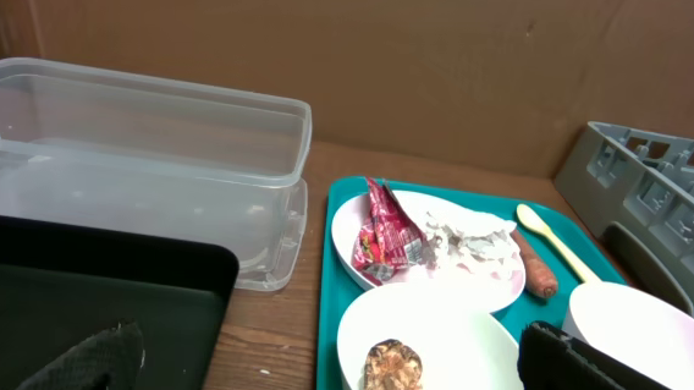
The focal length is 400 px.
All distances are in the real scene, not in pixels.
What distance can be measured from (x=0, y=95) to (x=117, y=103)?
10.5 centimetres

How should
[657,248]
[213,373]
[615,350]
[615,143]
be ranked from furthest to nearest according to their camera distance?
[615,143] → [657,248] → [615,350] → [213,373]

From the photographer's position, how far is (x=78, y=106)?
0.423 metres

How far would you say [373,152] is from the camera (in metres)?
0.606

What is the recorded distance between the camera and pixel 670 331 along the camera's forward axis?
31.4 cm

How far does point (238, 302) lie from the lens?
0.309m

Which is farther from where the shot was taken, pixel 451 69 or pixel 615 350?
pixel 451 69

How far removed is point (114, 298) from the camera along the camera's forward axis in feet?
0.938

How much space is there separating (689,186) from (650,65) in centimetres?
20.1

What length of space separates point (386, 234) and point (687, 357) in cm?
24.6

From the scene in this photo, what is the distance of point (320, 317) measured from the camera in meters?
0.298

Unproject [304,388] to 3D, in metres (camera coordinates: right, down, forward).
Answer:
(-0.028, 0.127, 0.258)

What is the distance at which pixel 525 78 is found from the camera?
0.560m

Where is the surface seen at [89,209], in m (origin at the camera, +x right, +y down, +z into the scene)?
(-0.207, 0.012, 0.310)

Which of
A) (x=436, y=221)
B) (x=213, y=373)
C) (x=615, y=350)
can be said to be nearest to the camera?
(x=213, y=373)

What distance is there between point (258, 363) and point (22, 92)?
0.384 meters

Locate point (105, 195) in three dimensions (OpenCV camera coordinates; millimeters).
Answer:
(-184, 0, 295)

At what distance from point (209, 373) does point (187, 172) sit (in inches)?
5.28

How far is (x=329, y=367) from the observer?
0.266m

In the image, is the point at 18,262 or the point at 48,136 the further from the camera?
the point at 48,136

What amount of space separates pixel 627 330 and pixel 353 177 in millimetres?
296

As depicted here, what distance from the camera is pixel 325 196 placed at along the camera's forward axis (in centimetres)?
46.9
